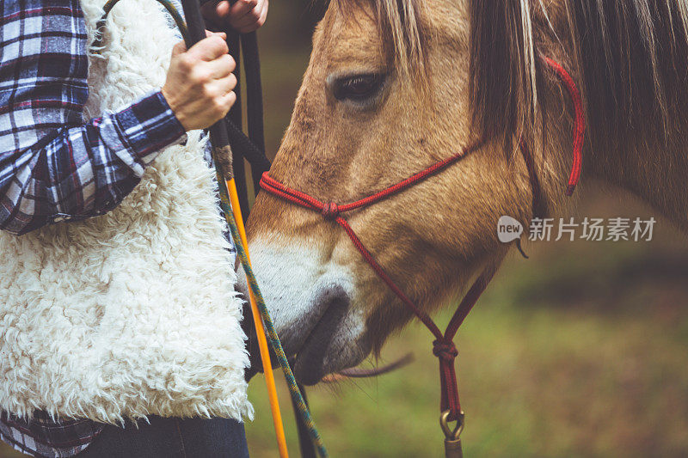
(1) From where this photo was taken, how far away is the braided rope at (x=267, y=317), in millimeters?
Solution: Around 870 millimeters
